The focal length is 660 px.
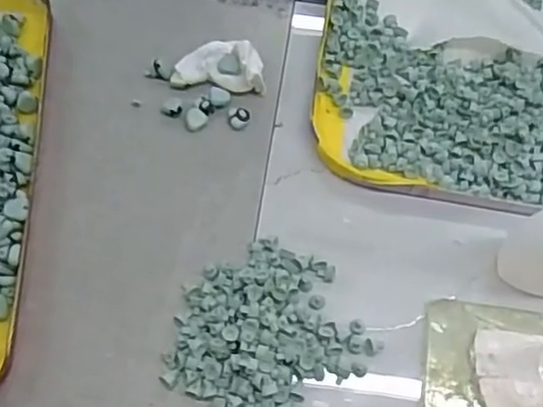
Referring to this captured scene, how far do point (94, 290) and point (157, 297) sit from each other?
0.102 ft

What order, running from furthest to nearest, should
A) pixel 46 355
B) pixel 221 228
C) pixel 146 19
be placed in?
pixel 146 19 > pixel 221 228 > pixel 46 355

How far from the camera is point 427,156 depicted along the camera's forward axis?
0.367 m

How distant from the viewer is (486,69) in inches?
15.22

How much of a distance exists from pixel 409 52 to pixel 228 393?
222 millimetres

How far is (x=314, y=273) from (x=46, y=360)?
0.137 m

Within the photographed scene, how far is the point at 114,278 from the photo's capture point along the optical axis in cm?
33.8

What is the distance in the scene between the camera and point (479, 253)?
0.350 meters

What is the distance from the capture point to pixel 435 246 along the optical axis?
352 millimetres

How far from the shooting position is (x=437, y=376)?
323 mm

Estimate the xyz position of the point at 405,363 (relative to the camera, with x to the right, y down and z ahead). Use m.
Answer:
(0.069, 0.082, 0.331)

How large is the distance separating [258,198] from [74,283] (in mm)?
105

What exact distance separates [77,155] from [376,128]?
6.54 inches

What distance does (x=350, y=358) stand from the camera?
328 mm

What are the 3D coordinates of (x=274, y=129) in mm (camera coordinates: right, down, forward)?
(2, -43, 380)

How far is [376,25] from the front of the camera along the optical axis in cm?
39.9

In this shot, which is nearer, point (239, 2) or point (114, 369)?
point (114, 369)

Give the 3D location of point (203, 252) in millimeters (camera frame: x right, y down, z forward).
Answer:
(-35, 26, 348)

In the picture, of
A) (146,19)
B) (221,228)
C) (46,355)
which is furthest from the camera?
(146,19)

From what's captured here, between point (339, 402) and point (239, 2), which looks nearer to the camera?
point (339, 402)

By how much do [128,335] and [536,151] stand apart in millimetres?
239

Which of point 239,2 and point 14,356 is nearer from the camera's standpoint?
point 14,356

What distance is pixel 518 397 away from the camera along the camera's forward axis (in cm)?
31.1
